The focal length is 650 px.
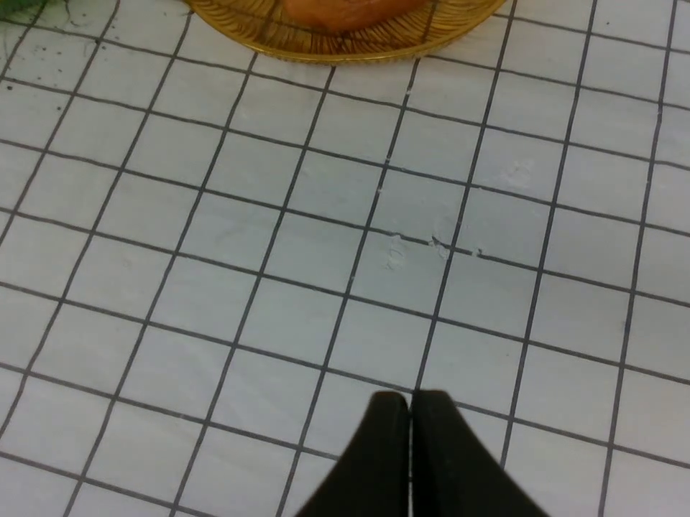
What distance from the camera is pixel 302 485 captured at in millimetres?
310

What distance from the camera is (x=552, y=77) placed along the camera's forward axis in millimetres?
382

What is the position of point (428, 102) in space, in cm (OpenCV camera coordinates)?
(4.9, -9.2, 38.2)

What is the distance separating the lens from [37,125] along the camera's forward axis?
39.7cm

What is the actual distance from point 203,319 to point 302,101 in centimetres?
14.1

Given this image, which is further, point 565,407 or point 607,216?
point 607,216

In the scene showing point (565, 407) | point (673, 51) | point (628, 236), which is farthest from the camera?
point (673, 51)

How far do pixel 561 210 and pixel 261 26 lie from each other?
0.212 m

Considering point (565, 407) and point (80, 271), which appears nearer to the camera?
point (565, 407)

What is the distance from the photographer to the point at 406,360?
32.7 centimetres

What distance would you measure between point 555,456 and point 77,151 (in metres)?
0.309

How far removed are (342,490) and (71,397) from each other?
292 mm

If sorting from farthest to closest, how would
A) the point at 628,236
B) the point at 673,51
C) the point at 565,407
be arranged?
the point at 673,51 → the point at 628,236 → the point at 565,407

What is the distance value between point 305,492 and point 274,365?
0.208 ft

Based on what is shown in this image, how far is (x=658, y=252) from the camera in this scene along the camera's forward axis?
0.337 meters

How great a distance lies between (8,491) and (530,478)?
249 millimetres

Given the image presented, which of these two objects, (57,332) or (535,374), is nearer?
(535,374)

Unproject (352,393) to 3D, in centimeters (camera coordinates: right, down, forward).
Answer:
(0.4, 6.7, 32.4)

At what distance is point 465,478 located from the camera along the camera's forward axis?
0.272 ft

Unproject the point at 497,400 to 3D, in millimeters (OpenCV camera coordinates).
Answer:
(75, 70, 316)

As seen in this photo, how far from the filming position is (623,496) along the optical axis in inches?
11.58

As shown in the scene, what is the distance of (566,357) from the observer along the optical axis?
1.051 feet

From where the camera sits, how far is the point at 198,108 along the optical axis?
39.2 cm
